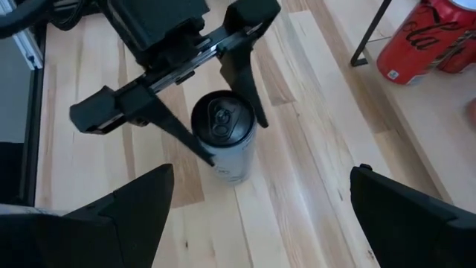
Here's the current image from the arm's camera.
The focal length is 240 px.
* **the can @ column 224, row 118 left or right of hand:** left
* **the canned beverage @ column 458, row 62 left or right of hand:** right
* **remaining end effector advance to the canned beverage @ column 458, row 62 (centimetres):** 23
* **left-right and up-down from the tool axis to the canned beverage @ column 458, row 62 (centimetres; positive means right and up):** (28, 4)
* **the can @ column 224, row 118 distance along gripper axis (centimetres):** 10
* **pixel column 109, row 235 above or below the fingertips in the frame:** below
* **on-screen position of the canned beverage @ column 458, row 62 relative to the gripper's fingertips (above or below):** above
